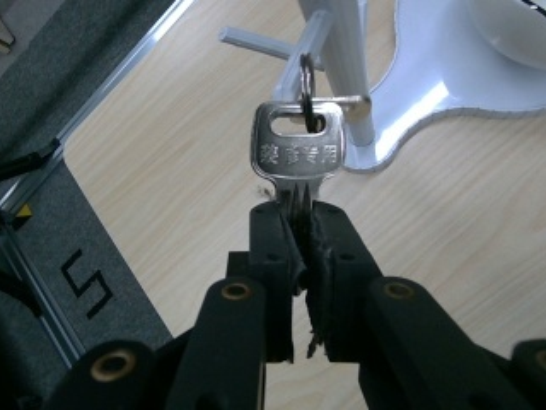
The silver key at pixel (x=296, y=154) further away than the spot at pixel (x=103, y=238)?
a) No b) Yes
a
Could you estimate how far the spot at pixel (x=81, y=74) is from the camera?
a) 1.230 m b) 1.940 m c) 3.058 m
a
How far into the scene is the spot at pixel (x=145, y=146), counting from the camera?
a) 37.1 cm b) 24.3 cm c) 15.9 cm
a
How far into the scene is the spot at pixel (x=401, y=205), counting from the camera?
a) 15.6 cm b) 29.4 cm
b
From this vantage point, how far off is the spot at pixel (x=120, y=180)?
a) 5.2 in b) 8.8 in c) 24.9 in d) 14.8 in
d
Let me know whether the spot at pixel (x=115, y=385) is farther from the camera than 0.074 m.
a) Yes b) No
b
